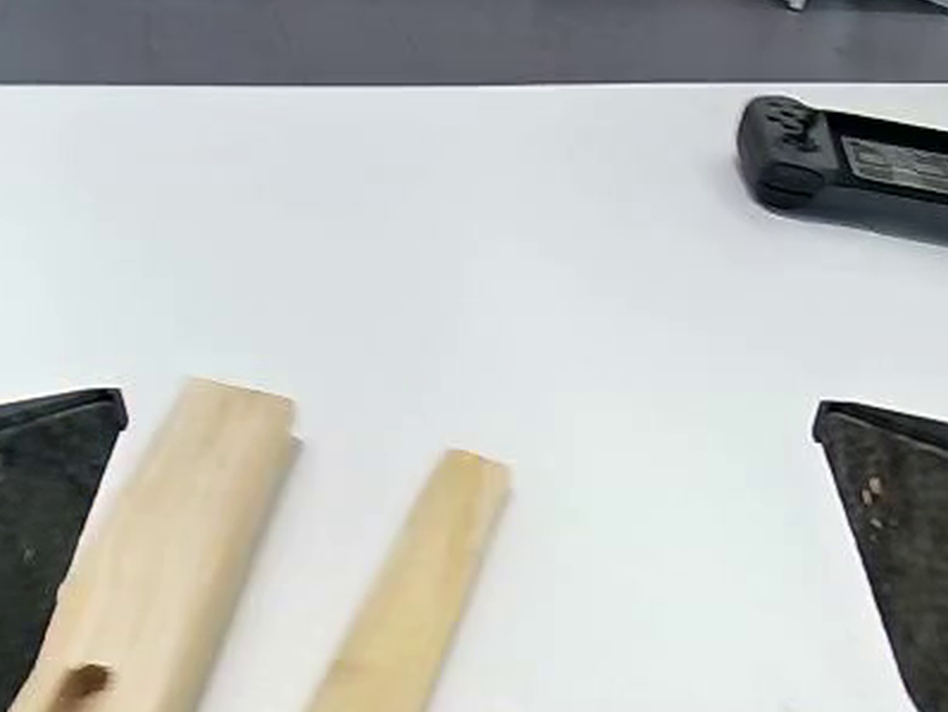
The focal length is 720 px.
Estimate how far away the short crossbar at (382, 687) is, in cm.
17.1
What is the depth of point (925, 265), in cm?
38.3
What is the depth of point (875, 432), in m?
0.08
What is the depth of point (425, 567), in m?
0.20
